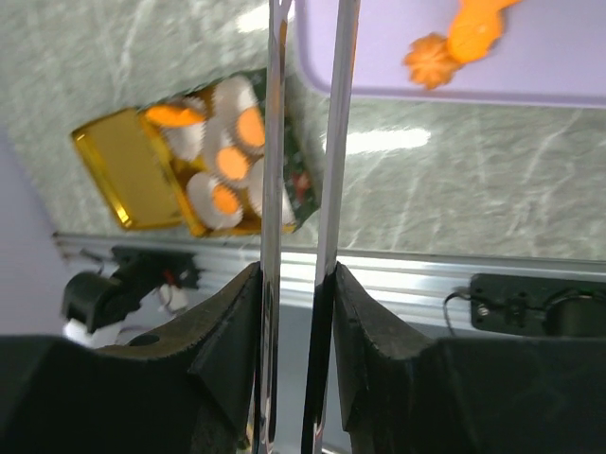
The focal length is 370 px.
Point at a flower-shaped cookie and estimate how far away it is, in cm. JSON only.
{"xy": [430, 61], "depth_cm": 30.2}
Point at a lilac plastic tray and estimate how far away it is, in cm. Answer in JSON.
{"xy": [547, 61], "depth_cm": 27.8}
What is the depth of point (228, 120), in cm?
40.2
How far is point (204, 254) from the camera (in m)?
0.58
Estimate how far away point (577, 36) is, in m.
0.26
